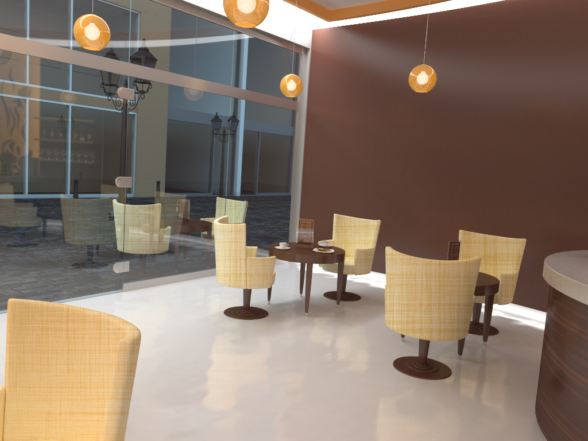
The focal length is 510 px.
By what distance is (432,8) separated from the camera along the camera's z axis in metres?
7.01

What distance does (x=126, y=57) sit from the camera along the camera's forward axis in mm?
5700

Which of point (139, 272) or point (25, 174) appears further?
point (139, 272)

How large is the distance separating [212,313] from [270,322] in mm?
655

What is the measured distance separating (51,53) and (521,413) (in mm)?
5201

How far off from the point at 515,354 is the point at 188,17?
5.30m

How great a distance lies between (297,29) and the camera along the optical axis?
7.89m

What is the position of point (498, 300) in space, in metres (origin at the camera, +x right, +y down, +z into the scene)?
(2.07, 0.81, 5.16)

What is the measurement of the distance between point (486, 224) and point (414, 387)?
329 cm

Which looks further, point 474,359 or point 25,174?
point 25,174

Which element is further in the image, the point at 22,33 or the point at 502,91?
the point at 502,91

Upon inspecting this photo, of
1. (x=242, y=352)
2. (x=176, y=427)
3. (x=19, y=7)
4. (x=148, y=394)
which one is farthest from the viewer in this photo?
(x=19, y=7)

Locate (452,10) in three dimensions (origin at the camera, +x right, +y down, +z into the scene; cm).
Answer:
(210, -279, 675)

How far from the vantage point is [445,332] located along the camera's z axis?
12.8 ft

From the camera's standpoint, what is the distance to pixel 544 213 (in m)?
5.96

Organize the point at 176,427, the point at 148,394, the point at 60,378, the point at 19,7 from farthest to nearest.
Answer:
the point at 19,7 → the point at 148,394 → the point at 176,427 → the point at 60,378

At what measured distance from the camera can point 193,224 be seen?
6788 mm

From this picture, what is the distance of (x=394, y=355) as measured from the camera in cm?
451

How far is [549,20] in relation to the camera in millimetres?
5875

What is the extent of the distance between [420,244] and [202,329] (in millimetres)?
3585

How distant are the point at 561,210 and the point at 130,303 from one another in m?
4.95

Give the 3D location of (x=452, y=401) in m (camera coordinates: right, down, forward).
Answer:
(1.14, 1.31, 3.67)

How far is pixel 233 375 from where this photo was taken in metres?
3.87
